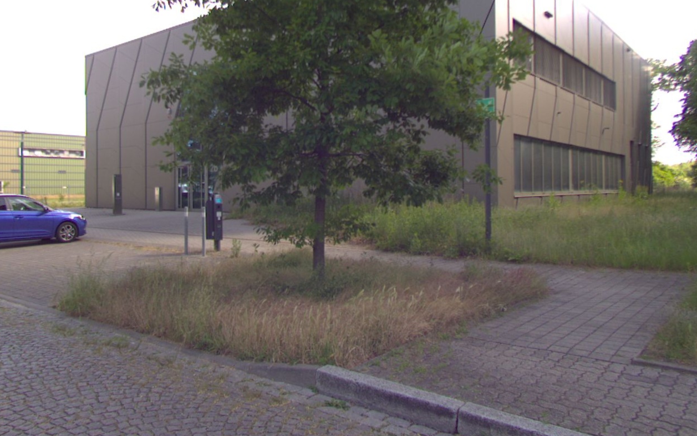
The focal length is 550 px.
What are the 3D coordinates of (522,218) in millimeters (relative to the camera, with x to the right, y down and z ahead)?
(4757, -14, 16020)

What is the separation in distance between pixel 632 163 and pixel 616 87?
21.8ft

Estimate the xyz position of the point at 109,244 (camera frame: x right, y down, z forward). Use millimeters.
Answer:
(-6760, 761, 15134)

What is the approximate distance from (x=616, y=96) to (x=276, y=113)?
3064 cm

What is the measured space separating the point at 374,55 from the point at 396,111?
38.7 inches

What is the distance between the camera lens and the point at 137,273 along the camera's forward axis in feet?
34.1

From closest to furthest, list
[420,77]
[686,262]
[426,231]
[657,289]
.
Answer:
[420,77] < [657,289] < [686,262] < [426,231]

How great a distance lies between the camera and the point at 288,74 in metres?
6.89

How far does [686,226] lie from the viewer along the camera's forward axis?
15168mm

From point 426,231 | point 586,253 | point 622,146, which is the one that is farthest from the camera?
point 622,146

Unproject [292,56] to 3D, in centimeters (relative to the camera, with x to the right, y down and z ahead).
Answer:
(-65, -183, 629)

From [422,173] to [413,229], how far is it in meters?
4.77

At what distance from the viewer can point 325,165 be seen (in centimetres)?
784

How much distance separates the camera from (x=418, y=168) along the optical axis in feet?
28.1

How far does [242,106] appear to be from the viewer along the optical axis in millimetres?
7129

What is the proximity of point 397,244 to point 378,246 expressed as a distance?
85 cm

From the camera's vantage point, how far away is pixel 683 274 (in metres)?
9.54

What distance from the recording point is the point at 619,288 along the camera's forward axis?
838cm

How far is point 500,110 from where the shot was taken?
6977mm

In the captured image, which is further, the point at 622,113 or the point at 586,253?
the point at 622,113

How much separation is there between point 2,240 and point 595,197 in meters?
25.5

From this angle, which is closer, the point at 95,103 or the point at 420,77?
the point at 420,77

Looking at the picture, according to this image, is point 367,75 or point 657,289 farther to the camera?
point 657,289
